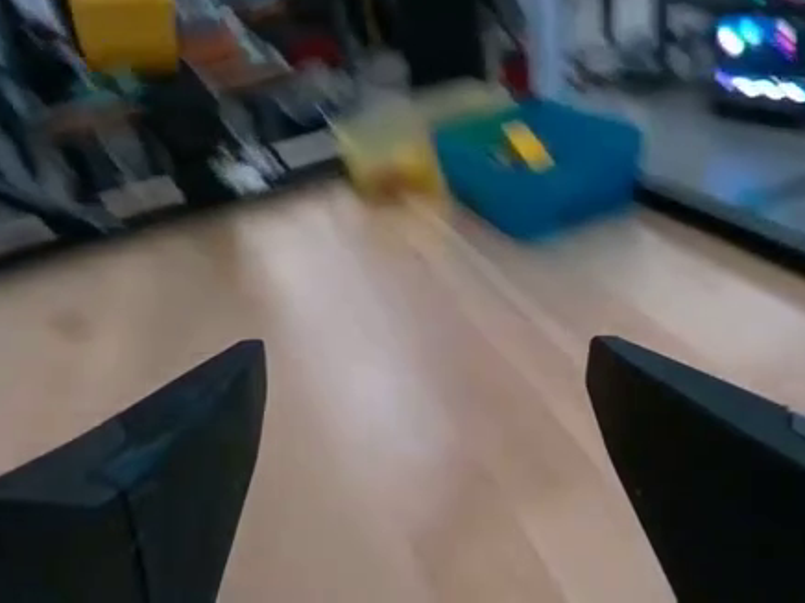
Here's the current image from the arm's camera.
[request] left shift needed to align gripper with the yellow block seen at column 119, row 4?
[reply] yes
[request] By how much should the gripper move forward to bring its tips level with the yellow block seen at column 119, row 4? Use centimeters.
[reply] about 10.5cm
